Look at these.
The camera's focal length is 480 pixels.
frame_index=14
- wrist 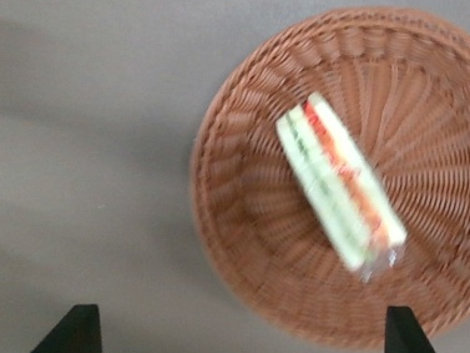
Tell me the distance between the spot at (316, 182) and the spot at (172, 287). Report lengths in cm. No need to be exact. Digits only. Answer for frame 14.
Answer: 20
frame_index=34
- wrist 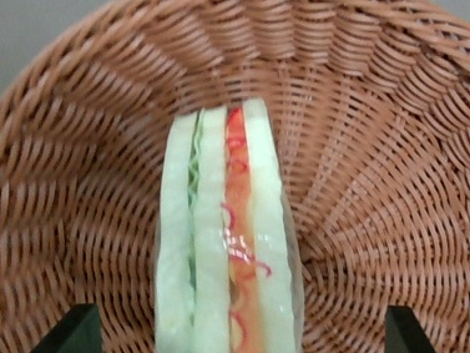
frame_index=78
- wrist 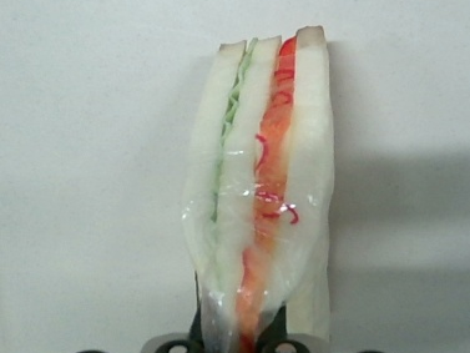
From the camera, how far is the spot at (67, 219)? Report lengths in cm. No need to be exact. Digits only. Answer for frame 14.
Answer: 49
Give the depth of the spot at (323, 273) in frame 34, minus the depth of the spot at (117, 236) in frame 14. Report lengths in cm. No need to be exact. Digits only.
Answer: -23
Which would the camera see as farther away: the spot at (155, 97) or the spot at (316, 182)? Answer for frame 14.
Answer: spot at (155, 97)
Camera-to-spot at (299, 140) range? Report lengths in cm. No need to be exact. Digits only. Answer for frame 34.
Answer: 24
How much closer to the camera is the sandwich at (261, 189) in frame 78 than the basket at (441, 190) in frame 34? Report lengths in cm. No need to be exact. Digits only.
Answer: 10
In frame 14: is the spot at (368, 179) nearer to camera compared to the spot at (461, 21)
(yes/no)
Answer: yes
